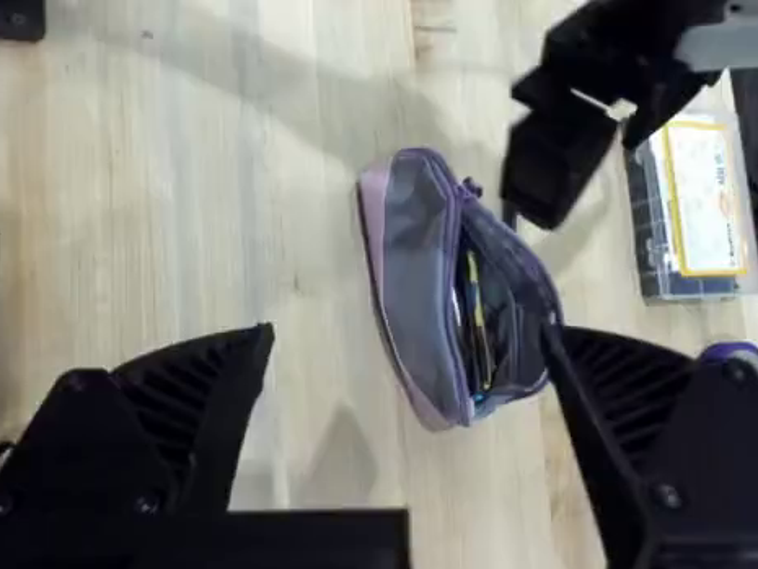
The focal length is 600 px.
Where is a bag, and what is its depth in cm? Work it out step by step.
Position in the image: (476, 255)
Endpoints: (394, 155), (509, 402)
Apparent span = √((509 - 394)² + (402 - 155)²) = 272 px
Actual span ≈ 21.4 cm
Distance from the camera = focal length × actual span / apparent span = 600 × 21.4 / 272 = 47.2 cm
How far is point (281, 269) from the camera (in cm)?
46.3
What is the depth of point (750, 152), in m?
1.94
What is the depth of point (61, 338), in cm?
40.0
